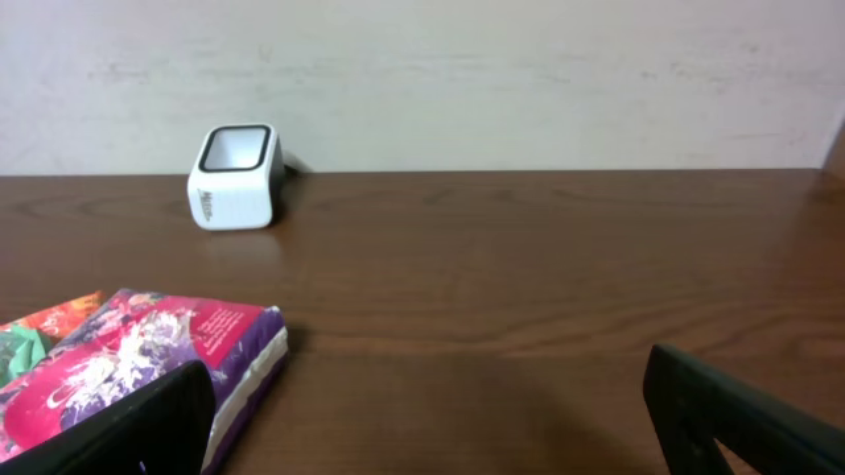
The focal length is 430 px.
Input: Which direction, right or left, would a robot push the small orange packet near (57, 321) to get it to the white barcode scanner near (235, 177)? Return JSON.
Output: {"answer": "right"}
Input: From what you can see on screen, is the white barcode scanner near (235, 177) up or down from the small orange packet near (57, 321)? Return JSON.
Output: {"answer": "up"}
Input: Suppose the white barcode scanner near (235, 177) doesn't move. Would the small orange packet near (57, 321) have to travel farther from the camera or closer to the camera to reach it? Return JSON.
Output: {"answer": "farther"}
